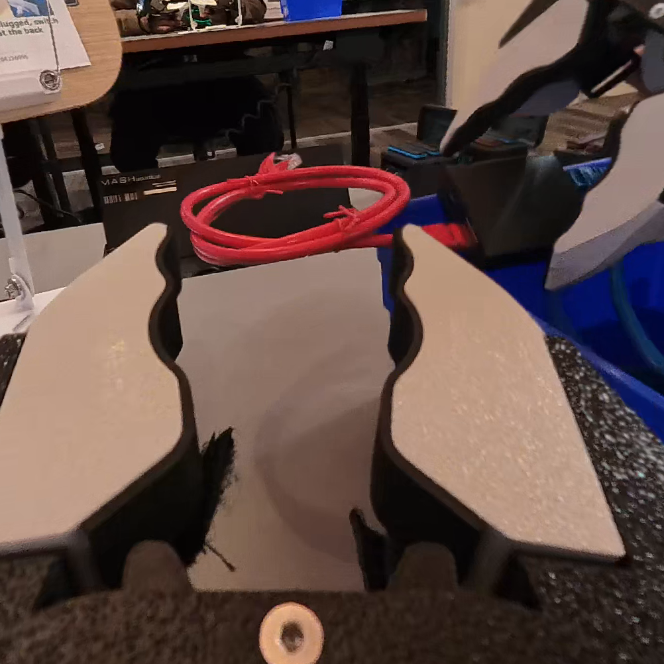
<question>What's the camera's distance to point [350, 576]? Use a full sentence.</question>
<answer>Point [350, 576] has a depth from the camera of 8.4in.</answer>
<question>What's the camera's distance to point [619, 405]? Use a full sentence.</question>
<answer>Point [619, 405] has a depth from the camera of 3.3in.</answer>
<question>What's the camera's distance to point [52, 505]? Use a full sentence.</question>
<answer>Point [52, 505] has a depth from the camera of 2.6in.</answer>
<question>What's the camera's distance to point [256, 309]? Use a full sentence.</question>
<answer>Point [256, 309] has a depth from the camera of 15.1in.</answer>
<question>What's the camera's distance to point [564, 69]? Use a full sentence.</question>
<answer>Point [564, 69] has a depth from the camera of 9.1in.</answer>
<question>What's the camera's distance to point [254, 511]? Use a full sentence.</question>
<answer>Point [254, 511] has a depth from the camera of 9.4in.</answer>
